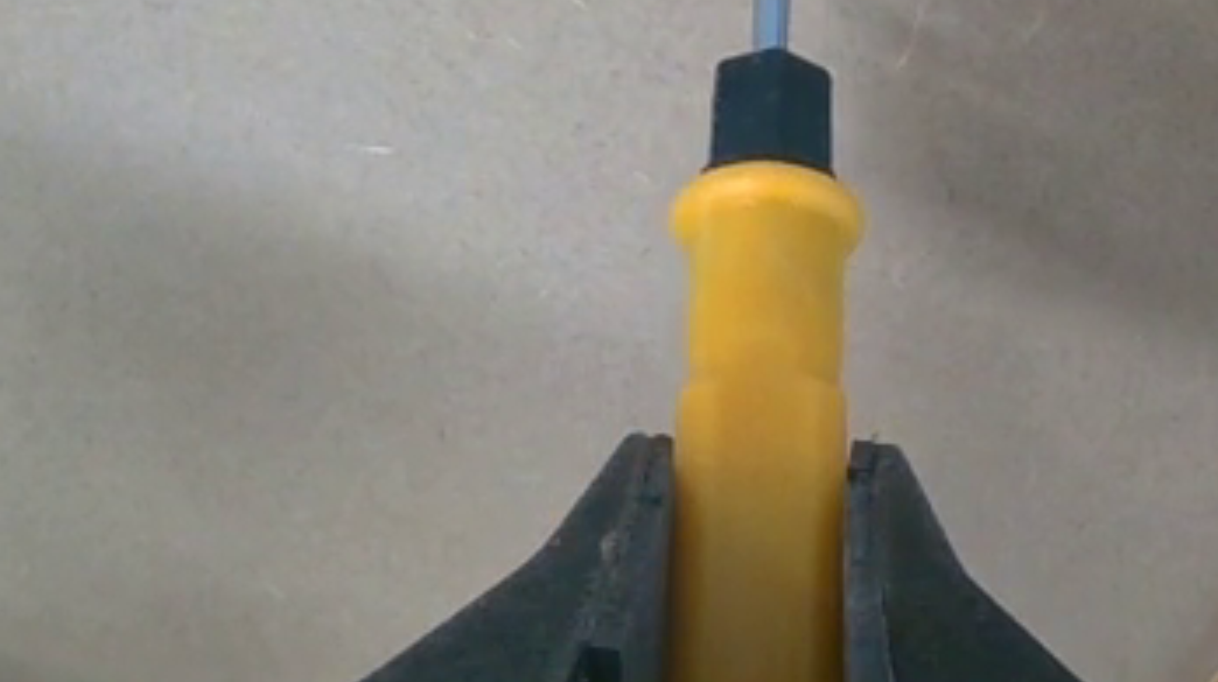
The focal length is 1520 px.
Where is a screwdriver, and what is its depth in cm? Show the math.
Position in the image: (764, 218)
Opposite edges: (679, 393), (840, 396)
Apparent size = sqrt((840 - 679)^2 + (396 - 393)^2) = 161 px
Actual size: about 1.4 cm
Depth = focal length * actual size / apparent size = 1520 * 1.4 / 161 = 13.2 cm
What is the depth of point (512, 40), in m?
0.196
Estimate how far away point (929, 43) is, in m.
0.191
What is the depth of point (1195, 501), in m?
0.209
